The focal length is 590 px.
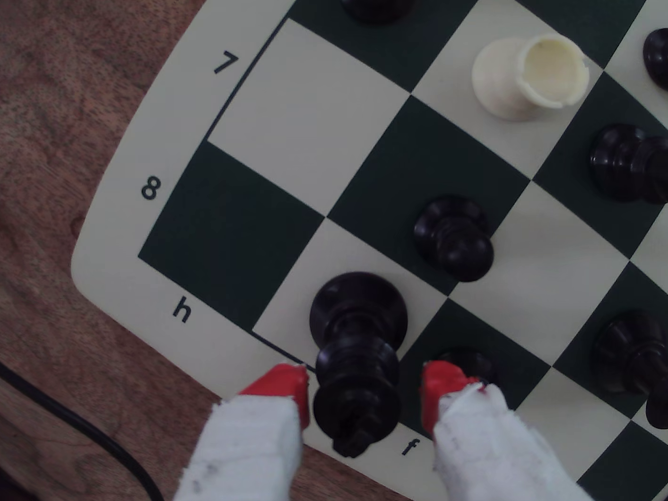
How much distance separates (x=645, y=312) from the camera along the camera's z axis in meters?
0.141

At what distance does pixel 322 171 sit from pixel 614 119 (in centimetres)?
7.6

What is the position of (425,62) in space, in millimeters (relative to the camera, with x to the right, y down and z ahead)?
(21, -45, 132)

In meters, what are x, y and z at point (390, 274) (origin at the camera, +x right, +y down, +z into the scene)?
(0.014, 0.006, 0.144)

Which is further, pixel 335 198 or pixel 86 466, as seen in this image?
pixel 86 466

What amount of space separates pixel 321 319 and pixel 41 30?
0.116 meters

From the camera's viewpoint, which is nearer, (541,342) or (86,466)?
(541,342)

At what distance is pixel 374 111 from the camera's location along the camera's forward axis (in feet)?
0.443

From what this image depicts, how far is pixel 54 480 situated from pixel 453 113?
0.582ft

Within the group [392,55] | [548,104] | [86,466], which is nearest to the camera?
[548,104]

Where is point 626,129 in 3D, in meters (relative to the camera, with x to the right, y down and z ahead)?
(0.072, -0.031, 0.126)

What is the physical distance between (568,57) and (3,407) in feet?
0.648

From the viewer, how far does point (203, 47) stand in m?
0.134

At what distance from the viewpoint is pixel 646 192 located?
0.112m

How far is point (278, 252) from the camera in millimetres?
144

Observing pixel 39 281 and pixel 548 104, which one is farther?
pixel 39 281

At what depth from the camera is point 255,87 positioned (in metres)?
0.135

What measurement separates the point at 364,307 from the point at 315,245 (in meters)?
0.021

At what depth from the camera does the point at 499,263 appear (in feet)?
0.463

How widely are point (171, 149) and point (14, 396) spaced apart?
104 millimetres

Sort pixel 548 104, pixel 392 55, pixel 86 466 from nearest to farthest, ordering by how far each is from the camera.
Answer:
pixel 548 104
pixel 392 55
pixel 86 466

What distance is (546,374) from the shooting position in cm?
14.7

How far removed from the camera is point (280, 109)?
13.6cm
